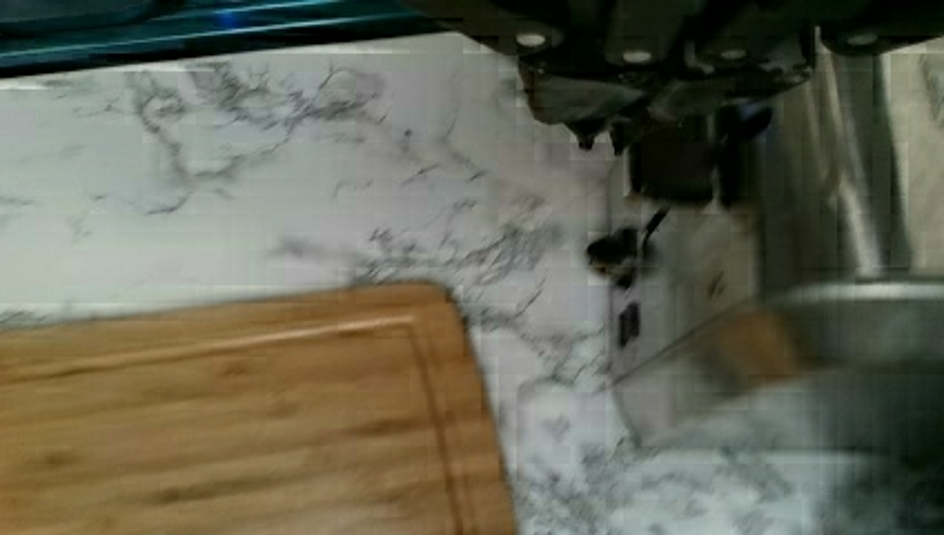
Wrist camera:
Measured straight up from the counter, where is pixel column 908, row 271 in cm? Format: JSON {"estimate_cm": 18.7}
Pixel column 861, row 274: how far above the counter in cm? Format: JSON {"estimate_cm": 18.1}
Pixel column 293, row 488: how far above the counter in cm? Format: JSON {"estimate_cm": 2.0}
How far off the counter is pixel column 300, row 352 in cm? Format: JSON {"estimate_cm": 1.9}
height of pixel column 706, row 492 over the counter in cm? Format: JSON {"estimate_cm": 0.0}
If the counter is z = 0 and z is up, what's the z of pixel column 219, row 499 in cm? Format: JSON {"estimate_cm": 2.1}
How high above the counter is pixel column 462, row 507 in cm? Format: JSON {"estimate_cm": 1.9}
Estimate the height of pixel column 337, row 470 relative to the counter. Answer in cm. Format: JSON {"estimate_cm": 2.0}
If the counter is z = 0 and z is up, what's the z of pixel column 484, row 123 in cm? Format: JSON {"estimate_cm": 0.0}
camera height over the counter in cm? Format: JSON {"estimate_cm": 34.8}
